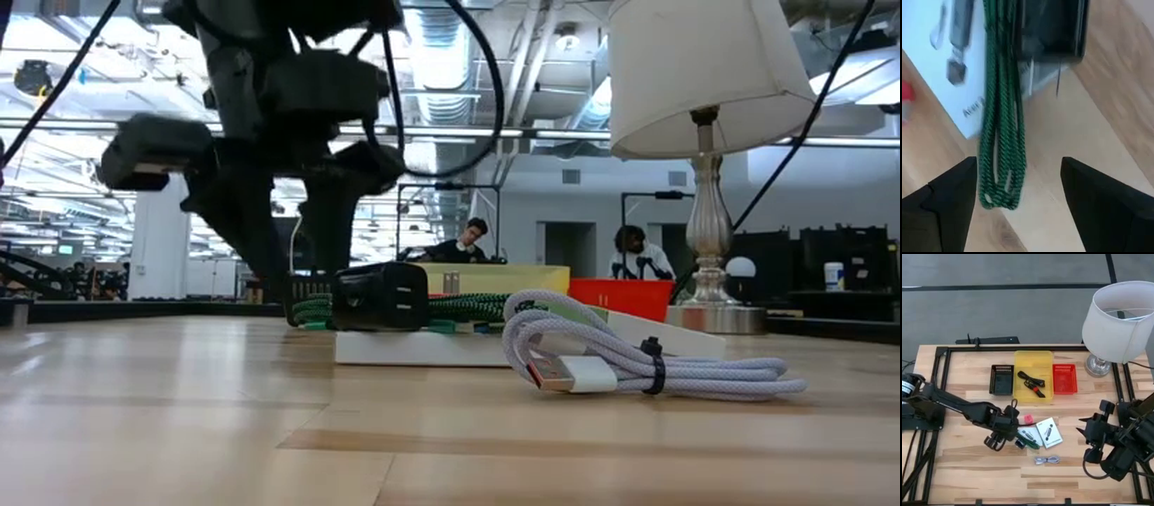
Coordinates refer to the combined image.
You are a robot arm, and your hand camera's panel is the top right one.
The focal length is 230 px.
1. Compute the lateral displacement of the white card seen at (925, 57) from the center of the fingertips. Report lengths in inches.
2.2 in to the left
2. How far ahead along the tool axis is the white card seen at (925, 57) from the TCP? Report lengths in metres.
0.045 m
